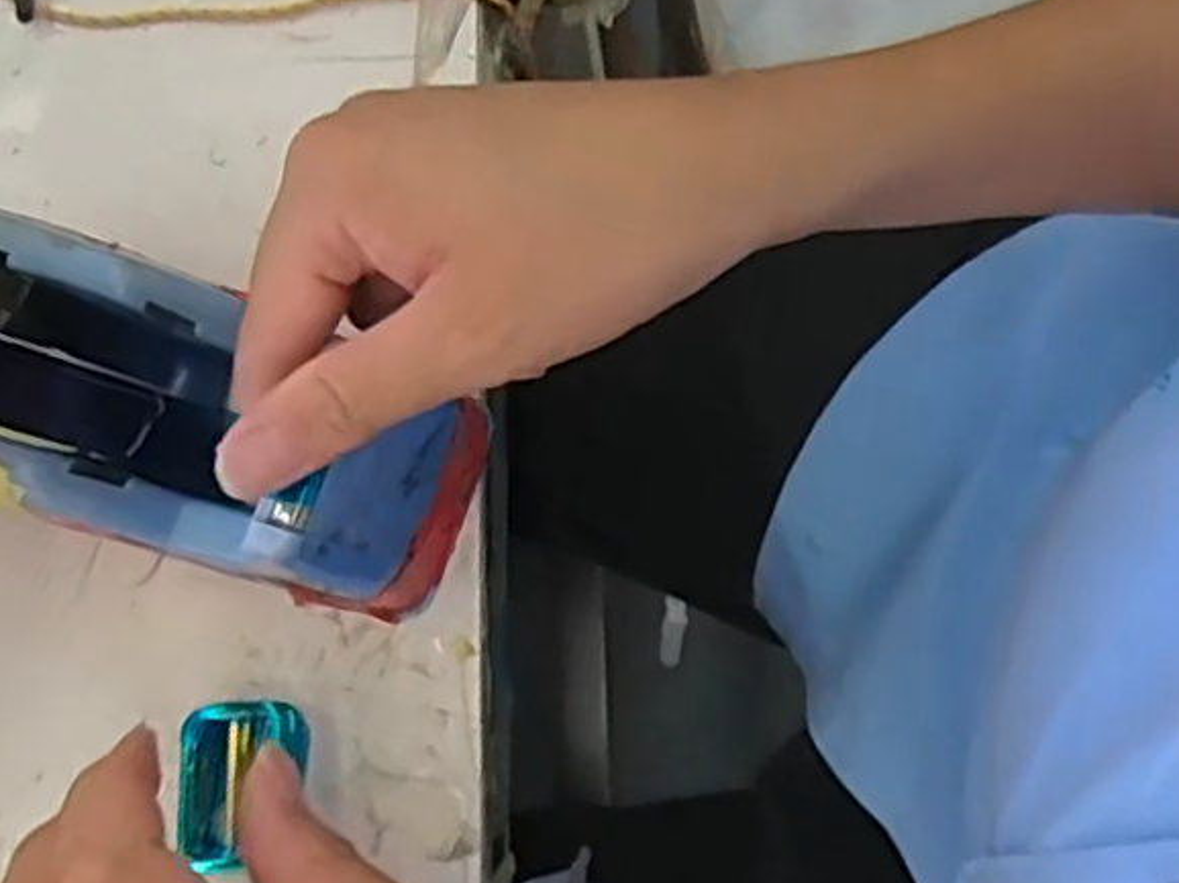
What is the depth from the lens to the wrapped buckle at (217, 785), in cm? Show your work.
Edge pixels: (235, 701), (235, 872)
Actual size across the view ≈ 5.0 cm
Size in pixels = 872 − 701 = 171 px
Focal length ≈ 1140 px
Depth = focal length × actual size / size in pixels = 1140 × 5.0 / 171 = 33.3 cm
